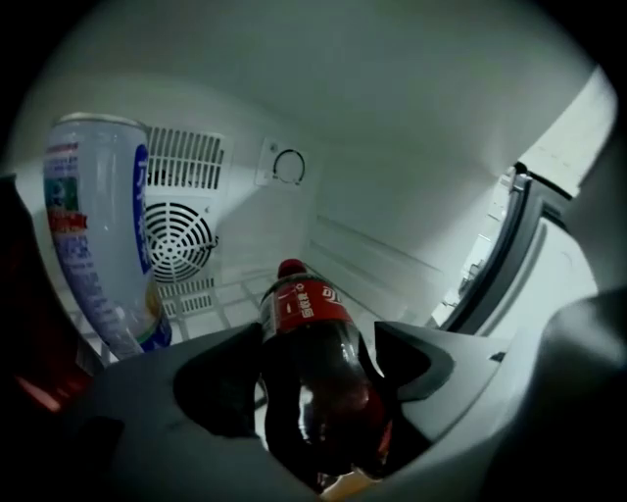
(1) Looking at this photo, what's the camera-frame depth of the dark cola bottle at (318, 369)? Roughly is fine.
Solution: 8 centimetres
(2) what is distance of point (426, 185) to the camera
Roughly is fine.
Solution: 12 centimetres
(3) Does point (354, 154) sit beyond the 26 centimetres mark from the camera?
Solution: No
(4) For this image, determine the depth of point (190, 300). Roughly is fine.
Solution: 15 centimetres
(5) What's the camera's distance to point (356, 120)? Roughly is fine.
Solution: 12 centimetres
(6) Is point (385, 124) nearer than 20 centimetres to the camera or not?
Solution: Yes
